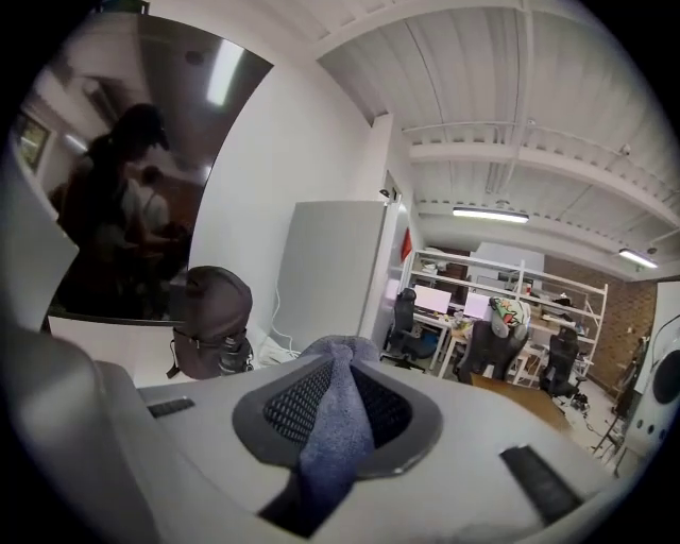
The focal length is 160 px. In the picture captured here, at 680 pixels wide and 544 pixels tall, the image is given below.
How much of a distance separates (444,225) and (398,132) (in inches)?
91.37

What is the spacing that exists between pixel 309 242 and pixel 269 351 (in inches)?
21.44

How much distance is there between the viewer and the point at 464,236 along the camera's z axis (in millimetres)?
2856

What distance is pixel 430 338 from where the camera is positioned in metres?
2.30

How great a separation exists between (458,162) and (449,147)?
379 millimetres

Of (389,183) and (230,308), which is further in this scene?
(389,183)

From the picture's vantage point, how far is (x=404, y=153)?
151.0 centimetres

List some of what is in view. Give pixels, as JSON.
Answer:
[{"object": "cloth", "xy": [335, 426]}]

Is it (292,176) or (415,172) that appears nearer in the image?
(292,176)

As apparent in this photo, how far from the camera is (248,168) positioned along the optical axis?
61.9cm

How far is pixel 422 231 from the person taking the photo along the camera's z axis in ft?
10.67

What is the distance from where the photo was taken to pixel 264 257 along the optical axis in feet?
2.59

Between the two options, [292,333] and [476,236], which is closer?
[292,333]

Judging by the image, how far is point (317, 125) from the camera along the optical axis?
33.46 inches

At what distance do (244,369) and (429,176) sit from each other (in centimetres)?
303.5

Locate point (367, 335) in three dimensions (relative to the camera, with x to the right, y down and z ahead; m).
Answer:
(0.097, 0.238, 0.593)

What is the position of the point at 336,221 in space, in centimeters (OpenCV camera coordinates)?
(-2.6, -23.3, 68.8)

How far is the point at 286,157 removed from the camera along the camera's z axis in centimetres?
76.0
